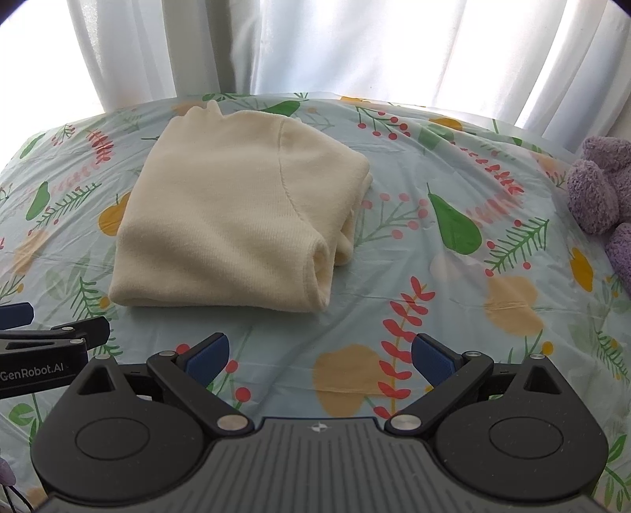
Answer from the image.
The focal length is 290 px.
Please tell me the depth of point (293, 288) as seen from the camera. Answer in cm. Estimated at 20.1 cm.
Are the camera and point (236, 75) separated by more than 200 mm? yep
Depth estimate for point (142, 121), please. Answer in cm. Looks like 38.0 cm.
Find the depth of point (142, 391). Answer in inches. About 2.9 in.
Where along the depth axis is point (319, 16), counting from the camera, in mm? 335 mm, roughly.
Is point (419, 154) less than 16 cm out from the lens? nope
